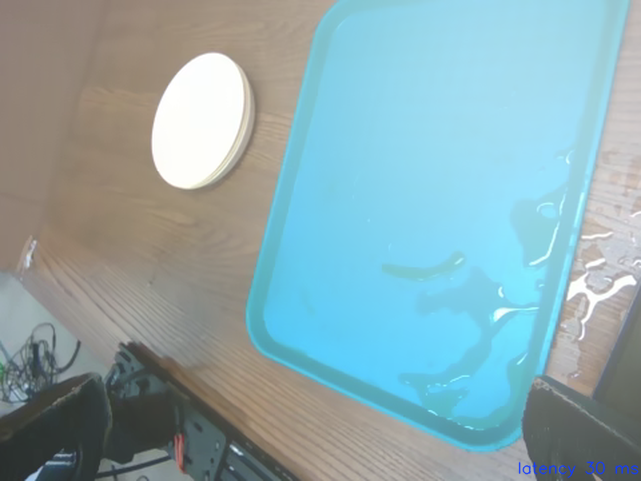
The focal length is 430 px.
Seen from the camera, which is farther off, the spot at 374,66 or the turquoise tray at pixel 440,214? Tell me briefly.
The spot at 374,66, it's more distant.
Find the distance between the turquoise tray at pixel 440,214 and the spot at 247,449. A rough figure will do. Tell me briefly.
~317 millimeters
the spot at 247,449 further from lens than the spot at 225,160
no
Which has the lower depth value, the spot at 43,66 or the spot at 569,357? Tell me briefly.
The spot at 569,357 is nearer.
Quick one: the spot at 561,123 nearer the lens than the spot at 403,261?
yes
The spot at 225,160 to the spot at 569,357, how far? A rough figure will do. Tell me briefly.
About 424 millimeters, straight-line.
